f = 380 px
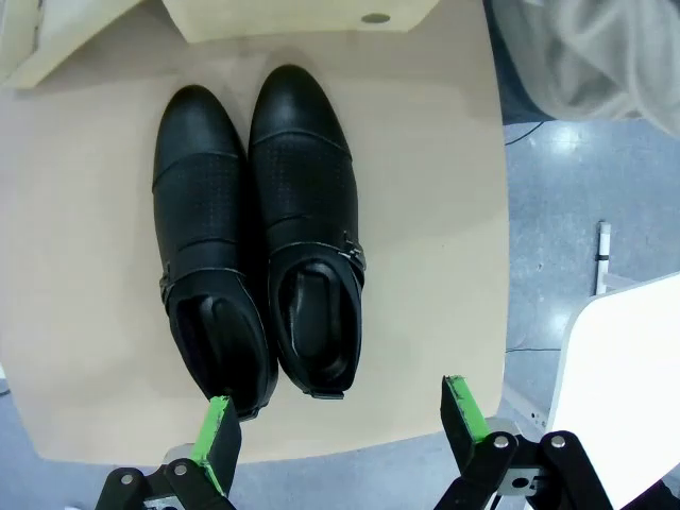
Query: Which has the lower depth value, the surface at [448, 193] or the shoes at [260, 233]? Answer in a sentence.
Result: The shoes at [260, 233] are the nearer one.
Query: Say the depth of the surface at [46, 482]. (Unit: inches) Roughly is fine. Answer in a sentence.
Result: Its depth is about 50 in.
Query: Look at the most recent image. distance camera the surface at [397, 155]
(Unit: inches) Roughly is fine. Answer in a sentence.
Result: The camera is 14 in from the surface at [397, 155].
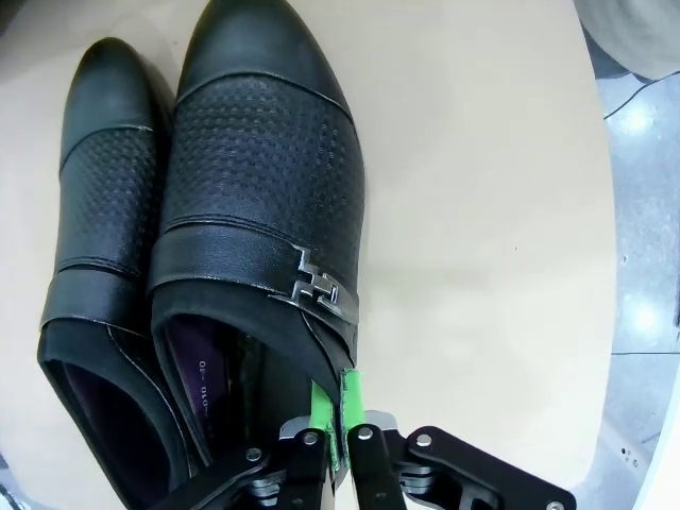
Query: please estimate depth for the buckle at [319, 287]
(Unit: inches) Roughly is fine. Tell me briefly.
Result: Roughly 5 in.
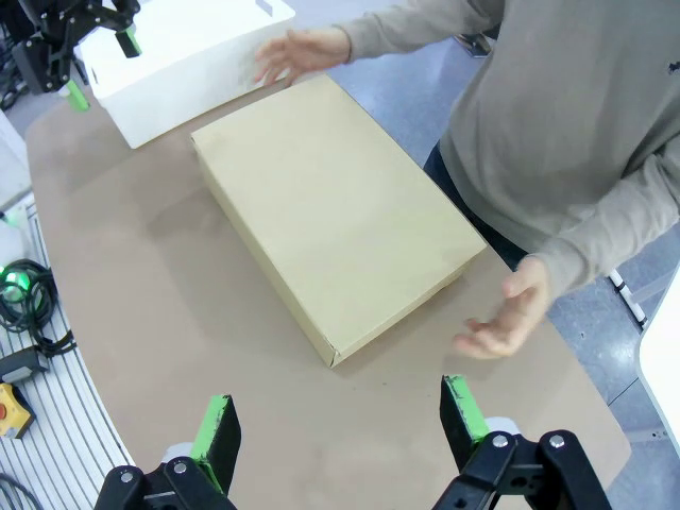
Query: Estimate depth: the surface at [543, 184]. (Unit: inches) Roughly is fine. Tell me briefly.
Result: Roughly 21 in from the viewpoint.
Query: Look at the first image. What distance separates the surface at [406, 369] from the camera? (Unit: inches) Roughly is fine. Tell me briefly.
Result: 15 in from the camera.
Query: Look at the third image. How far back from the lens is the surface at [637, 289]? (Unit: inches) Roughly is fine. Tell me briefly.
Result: Close to 60 in.
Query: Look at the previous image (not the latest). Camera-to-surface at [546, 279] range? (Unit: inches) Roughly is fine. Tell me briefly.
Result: 9 in or so.
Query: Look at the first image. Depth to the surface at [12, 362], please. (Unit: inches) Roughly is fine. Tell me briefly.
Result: About 13 in.
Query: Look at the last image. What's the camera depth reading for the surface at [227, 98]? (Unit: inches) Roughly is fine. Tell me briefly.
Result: Somewhere near 25 in.
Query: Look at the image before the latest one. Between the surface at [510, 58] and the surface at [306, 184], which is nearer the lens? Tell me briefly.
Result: The surface at [306, 184], by the look of it.
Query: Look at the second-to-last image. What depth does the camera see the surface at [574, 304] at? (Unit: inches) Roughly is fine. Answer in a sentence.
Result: The surface at [574, 304] sits about 9 in away.
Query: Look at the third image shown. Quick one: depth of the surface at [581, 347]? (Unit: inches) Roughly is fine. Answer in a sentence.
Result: The camera is 55 in from the surface at [581, 347].
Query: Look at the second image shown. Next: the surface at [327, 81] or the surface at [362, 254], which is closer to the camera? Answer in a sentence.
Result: Pretty sure it's the surface at [327, 81].
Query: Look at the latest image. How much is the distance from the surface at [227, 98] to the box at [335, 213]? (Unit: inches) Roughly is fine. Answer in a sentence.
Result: That's roughly 15 in.
